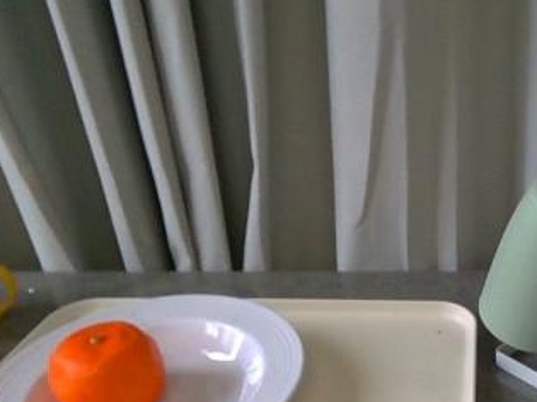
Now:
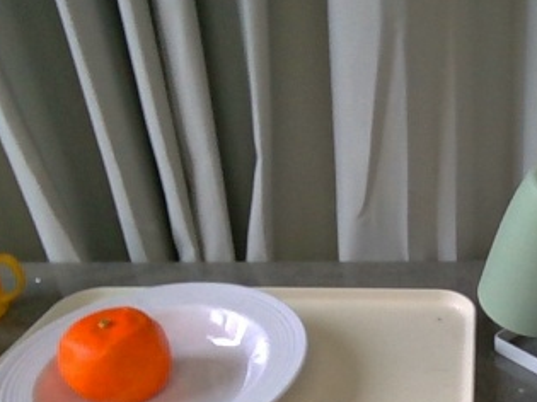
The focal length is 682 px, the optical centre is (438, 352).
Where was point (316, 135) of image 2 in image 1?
[314, 143]
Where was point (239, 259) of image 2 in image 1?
[236, 269]
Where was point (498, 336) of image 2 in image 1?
[499, 350]
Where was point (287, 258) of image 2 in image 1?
[284, 267]
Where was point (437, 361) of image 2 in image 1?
[437, 376]
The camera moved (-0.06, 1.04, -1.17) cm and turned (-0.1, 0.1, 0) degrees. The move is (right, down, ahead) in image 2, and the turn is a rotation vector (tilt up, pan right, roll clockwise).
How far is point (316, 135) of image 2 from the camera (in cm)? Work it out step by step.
In image 1: (314, 143)
Lens distortion: small
Corrected for the turn = (314, 143) rotated by (0.1, -0.1, 0) degrees = (313, 142)
Parallax in y = 142 - 135 = 7 px, too small to triangulate
Estimated depth ~ 63.8 cm
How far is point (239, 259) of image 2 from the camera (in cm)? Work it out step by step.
In image 1: (236, 269)
Lens distortion: small
Corrected for the turn = (236, 269) rotated by (0.1, -0.1, 0) degrees = (235, 268)
Parallax in y = 268 - 259 = 9 px, too small to triangulate
Estimated depth ~ 72.5 cm
